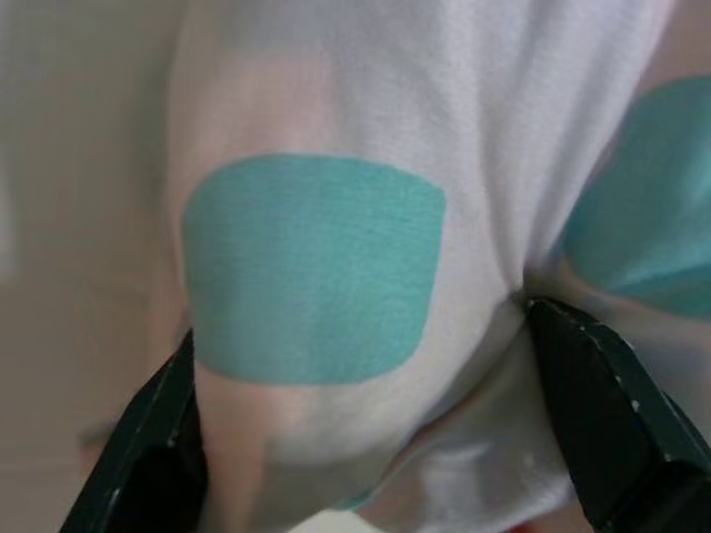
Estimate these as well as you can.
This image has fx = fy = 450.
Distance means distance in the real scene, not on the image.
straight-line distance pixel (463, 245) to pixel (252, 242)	3.4 cm
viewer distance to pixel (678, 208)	7.9 cm
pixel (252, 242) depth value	5.8 cm
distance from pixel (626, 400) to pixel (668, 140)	4.4 cm
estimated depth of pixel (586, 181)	8.3 cm
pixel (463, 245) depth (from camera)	7.3 cm
